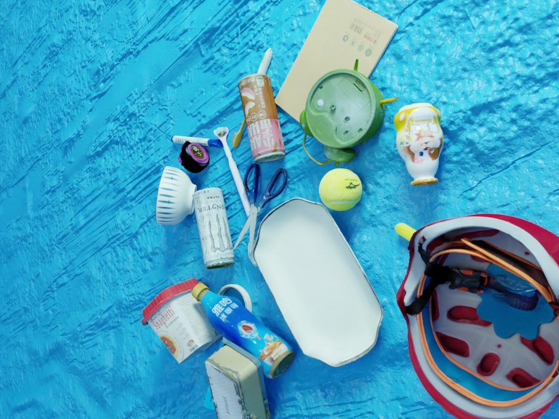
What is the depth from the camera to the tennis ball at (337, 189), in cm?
83.0
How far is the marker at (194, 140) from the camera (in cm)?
109.9
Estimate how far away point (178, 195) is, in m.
1.043
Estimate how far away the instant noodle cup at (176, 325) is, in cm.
104.2
